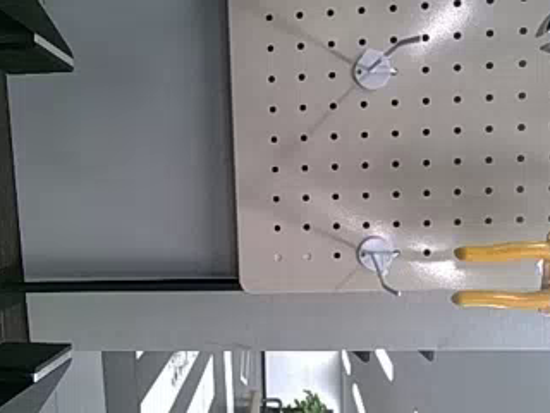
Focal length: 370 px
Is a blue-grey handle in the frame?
No
